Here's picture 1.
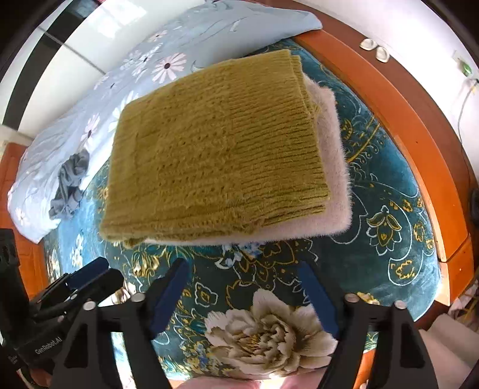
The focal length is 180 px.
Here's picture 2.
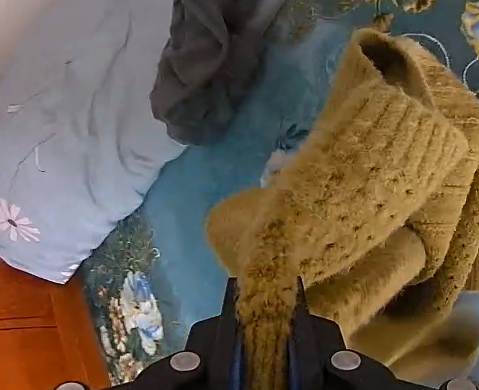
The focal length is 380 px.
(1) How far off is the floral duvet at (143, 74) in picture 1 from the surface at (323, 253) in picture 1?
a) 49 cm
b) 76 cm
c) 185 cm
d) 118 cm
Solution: b) 76 cm
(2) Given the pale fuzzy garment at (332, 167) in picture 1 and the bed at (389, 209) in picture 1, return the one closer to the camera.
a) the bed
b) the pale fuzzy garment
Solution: b) the pale fuzzy garment
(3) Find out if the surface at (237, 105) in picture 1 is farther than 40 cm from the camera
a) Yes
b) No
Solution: b) No
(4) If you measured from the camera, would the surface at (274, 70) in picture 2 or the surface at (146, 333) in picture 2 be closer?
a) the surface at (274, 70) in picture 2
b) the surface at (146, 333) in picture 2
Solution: a) the surface at (274, 70) in picture 2
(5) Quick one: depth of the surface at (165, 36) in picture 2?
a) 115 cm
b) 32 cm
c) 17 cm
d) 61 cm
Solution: d) 61 cm
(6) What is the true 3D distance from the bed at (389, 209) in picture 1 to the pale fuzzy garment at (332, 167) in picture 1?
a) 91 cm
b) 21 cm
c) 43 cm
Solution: b) 21 cm
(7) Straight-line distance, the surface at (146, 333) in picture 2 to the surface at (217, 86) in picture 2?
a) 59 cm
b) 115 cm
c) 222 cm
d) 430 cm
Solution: a) 59 cm
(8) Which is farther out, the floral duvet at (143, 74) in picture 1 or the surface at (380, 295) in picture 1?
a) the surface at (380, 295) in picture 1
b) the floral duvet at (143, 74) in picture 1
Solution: b) the floral duvet at (143, 74) in picture 1
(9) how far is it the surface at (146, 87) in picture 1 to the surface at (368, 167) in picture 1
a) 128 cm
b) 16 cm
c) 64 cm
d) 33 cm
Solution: c) 64 cm
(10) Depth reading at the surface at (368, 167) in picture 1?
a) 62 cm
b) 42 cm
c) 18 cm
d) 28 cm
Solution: d) 28 cm
